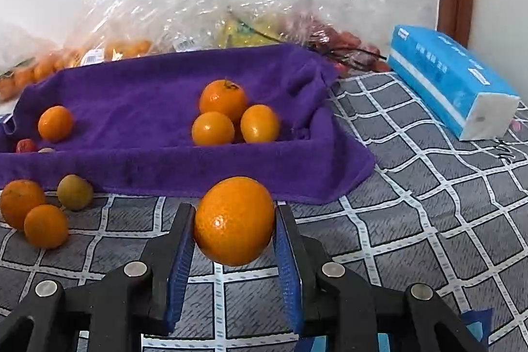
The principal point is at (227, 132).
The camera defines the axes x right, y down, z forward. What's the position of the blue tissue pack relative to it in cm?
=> (20.4, -4.4, 21.3)
